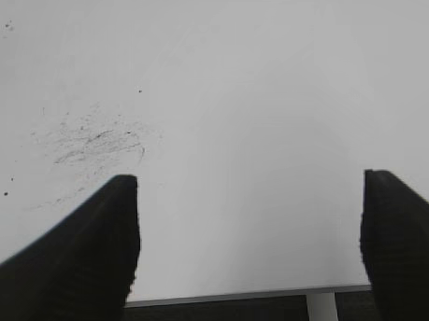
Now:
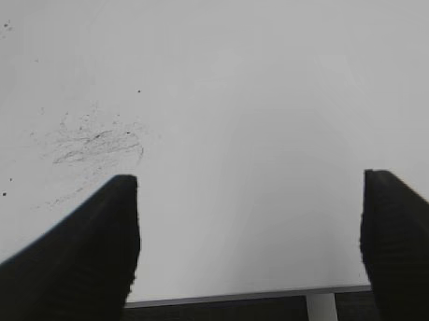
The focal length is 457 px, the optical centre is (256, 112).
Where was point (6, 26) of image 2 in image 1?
[7, 26]
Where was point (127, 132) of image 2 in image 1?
[128, 132]
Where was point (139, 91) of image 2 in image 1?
[140, 91]
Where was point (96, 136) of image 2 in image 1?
[97, 136]
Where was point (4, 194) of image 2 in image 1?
[5, 194]
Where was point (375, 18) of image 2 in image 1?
[375, 18]
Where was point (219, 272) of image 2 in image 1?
[219, 272]
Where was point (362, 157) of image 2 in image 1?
[362, 157]
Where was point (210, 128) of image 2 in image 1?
[211, 128]
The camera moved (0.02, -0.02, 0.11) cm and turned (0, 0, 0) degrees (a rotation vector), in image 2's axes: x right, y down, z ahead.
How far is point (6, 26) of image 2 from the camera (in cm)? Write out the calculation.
Same point in image 1: (7, 26)
Lens distortion: small
With the camera's turn undone = (7, 26) rotated by (0, 0, 0) degrees = (7, 26)
Disparity in x = 7 - 6 = 1 px, too small to triangulate
Depth ≈ 47.5 cm
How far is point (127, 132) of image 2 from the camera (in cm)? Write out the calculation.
Same point in image 1: (128, 132)
Lens distortion: small
With the camera's turn undone = (128, 132) rotated by (0, 0, 0) degrees = (128, 132)
Disparity in x = 128 - 127 = 1 px, too small to triangulate
Depth ≈ 40.2 cm
